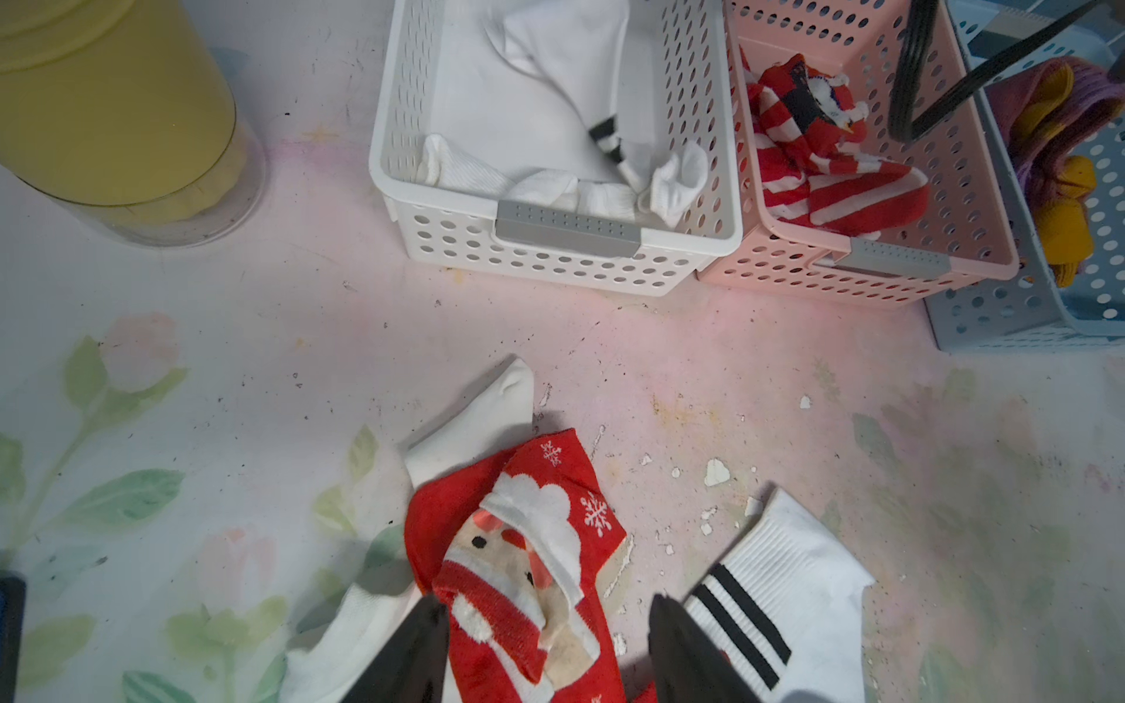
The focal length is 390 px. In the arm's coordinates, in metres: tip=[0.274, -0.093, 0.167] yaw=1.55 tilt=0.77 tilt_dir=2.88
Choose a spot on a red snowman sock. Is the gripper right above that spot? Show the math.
Red snowman sock: pixel (525, 549)
Going straight down, the gripper lands at: (498, 544)
Gap right in the image ≈ 0.014 m
Gap up in the image ≈ -0.002 m
Image right, in the arm's axes = (cos(yaw), sin(yaw)) = (cos(1.55), sin(1.55)) = (0.021, 1.000)
Image up, in the arm's axes = (-sin(yaw), cos(yaw)) = (-1.000, 0.021)
Move = gap right × image right + gap up × image up = 0.014 × (0.021, 1.000) + (-0.002) × (-1.000, 0.021) = (0.002, 0.014) m
Target = tip + move = (0.274, -0.093) + (0.002, 0.014) = (0.276, -0.079) m
Length of the move = √(0.002² + 0.014²) = 0.014 m
Lined up (within 0.02 m)? 0.014 < 0.02, so yes
